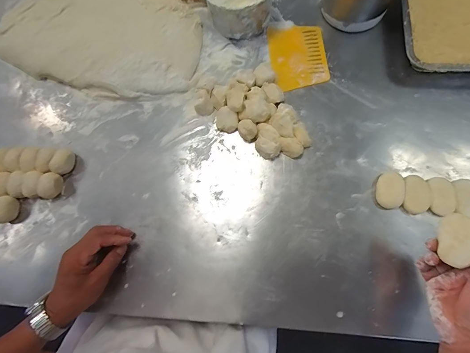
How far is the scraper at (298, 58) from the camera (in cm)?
56.0
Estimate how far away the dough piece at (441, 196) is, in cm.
45.8
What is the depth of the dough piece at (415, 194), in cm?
46.5
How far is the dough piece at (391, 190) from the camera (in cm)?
47.1
